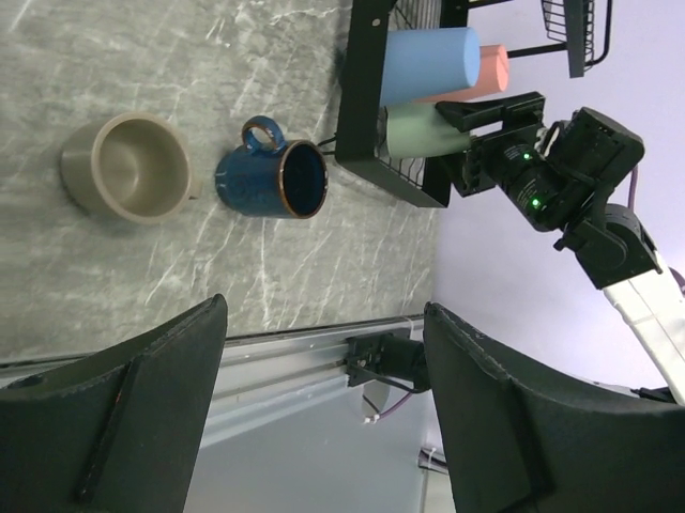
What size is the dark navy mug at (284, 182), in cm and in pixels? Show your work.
True size ≈ 8.5 cm
Endpoints: (233, 152), (321, 204)
Apparent size = √((321 - 233)² + (204 - 152)²) = 102 px
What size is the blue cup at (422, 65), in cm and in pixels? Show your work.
True size ≈ 10.6 cm
Endpoints: (383, 68), (480, 63)
Apparent size = √((480 - 383)² + (68 - 63)²) = 97 px
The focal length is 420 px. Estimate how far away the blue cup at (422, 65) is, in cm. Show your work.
Depth = focal length × true size / apparent size = 420 × 10.6 / 97 = 45.9 cm
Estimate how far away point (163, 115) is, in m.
0.315
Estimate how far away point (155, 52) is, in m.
0.305
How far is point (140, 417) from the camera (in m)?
0.088
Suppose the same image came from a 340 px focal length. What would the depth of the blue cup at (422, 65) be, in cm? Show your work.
Depth = focal length × true size / apparent size = 340 × 10.6 / 97 = 37.2 cm
